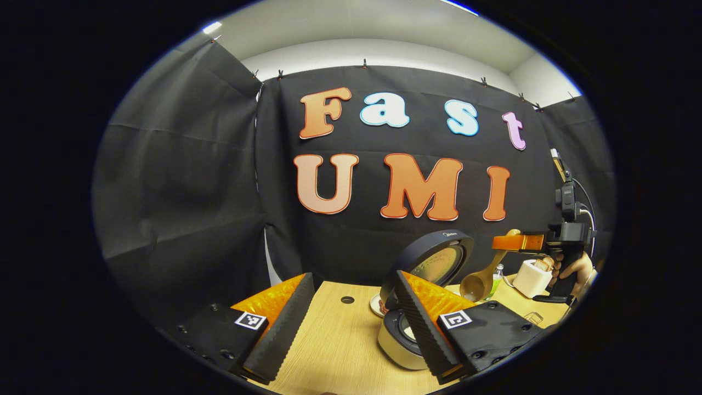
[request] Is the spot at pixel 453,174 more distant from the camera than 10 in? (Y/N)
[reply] Y
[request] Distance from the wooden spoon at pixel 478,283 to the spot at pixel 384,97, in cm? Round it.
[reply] 94 cm
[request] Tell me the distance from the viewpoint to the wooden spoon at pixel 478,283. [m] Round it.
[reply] 0.26 m
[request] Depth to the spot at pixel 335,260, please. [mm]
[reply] 902 mm
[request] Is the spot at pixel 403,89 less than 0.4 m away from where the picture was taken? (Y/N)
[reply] N
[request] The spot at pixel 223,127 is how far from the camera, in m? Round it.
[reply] 0.62 m
